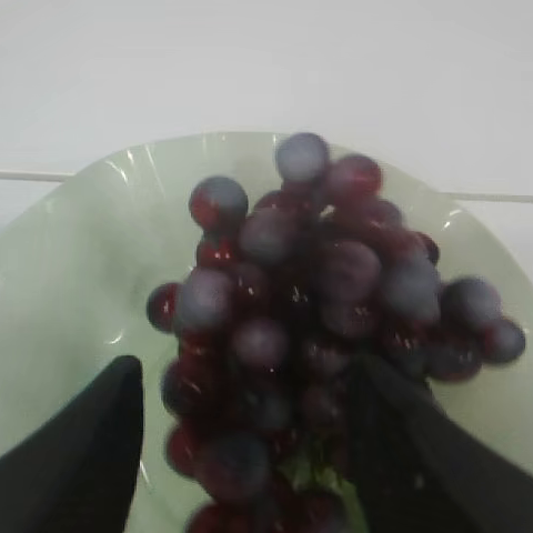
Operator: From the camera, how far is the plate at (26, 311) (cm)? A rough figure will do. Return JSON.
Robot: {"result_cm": 20}
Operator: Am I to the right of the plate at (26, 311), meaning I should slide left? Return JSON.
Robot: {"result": true}
